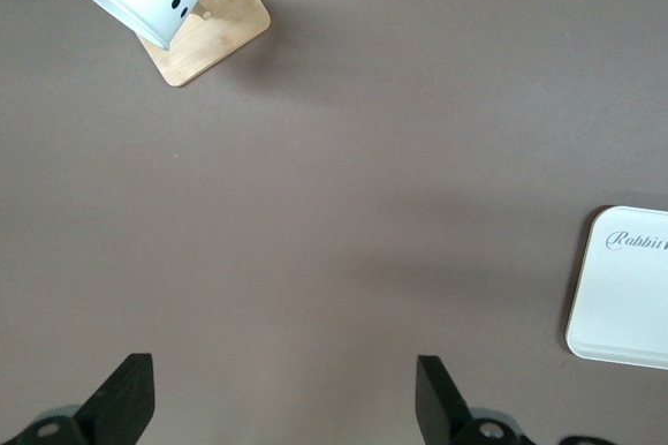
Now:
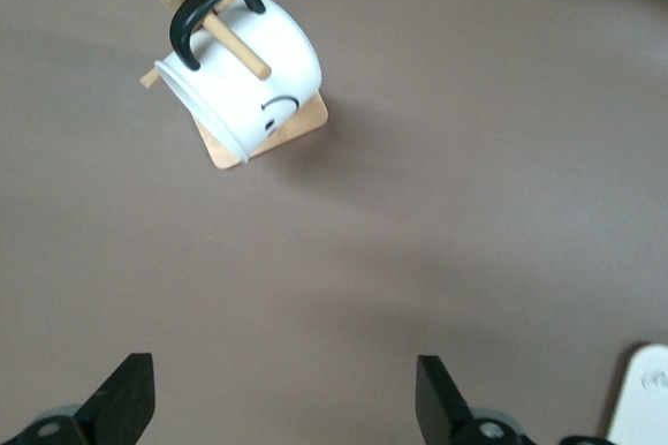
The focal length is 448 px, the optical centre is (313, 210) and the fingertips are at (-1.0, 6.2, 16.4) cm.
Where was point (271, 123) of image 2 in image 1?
[177, 1]
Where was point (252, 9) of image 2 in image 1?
out of view
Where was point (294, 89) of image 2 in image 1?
out of view
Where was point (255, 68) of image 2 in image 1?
out of view
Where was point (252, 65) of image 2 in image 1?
out of view
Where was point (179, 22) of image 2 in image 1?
out of view
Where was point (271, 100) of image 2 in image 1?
out of view
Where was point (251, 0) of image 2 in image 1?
out of view
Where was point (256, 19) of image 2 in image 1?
out of view
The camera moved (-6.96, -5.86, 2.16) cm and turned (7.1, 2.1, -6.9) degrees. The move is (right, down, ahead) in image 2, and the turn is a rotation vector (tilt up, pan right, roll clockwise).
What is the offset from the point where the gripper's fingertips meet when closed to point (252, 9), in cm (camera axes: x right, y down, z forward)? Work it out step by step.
Match in image 1: out of view, so can't triangulate
Estimated depth: about 28.6 cm
Right of the camera = (x - centre x) * depth / focal length = (252 - 313) * 28.6 / 448 = -3.9 cm
Down from the camera = (y - centre y) * depth / focal length = (9 - 210) * 28.6 / 448 = -12.8 cm
Offset = (right, down, depth) - fingertips = (-3.9, -12.8, 28.6) - (-1.0, 6.2, 16.4) = (-2.9, -19.0, 12.2) cm
Between the fingers? no
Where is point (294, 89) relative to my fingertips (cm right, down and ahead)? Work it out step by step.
Match in image 1: out of view, so can't triangulate
Estimated depth: about 30.9 cm
Right of the camera = (x - centre x) * depth / focal length = (294 - 313) * 30.9 / 448 = -1.3 cm
Down from the camera = (y - centre y) * depth / focal length = (89 - 210) * 30.9 / 448 = -8.3 cm
Offset = (right, down, depth) - fingertips = (-1.3, -8.3, 30.9) - (-1.0, 6.2, 16.4) = (-0.3, -14.5, 14.5) cm
Between the fingers? no
